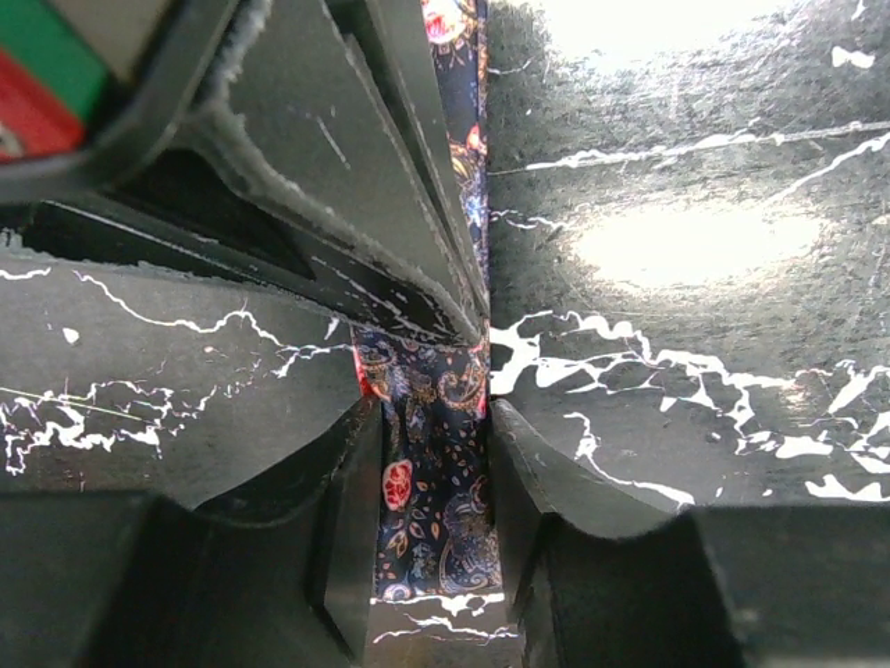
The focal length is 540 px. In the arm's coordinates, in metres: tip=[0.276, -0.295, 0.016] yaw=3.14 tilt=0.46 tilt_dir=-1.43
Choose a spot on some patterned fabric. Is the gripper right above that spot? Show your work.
Patterned fabric: pixel (437, 549)
Spot straight below the gripper: (440, 409)
Error right in the picture ~ 0.001 m
Error up in the picture ~ -0.027 m
Picture right, in the arm's axes = (cos(yaw), sin(yaw)) = (cos(3.14), sin(3.14)) = (-1.000, 0.002)
Picture up, in the arm's axes = (-sin(yaw), cos(yaw)) = (-0.002, -1.000)
Move = error right * picture right + error up * picture up = 0.001 * (-1.000, 0.002) + (-0.027) * (-0.002, -1.000) = (-0.001, 0.027) m
New position = tip + move = (0.276, -0.295) + (-0.001, 0.027) = (0.275, -0.268) m
Length of the move = sqrt((-0.001)**2 + 0.027**2) = 0.027 m
Lined up (within 0.02 m)? 0.027 >= 0.02, so no
